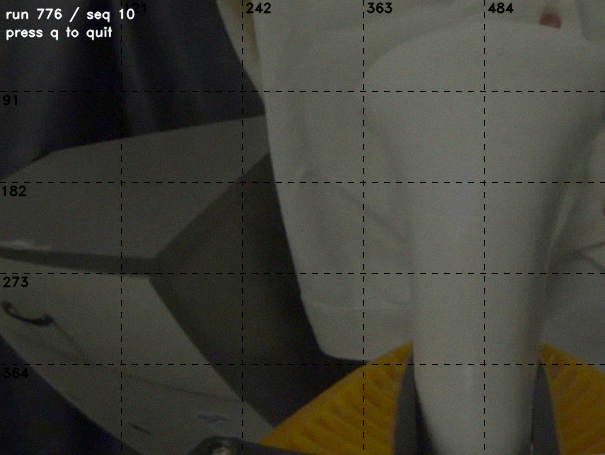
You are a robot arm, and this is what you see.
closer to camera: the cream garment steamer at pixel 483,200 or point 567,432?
point 567,432
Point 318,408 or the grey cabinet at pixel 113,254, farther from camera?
the grey cabinet at pixel 113,254
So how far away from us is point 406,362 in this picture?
13.1 centimetres
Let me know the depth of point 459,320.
10.6 centimetres
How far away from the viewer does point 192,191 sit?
33.8 centimetres
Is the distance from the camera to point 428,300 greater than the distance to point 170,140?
no
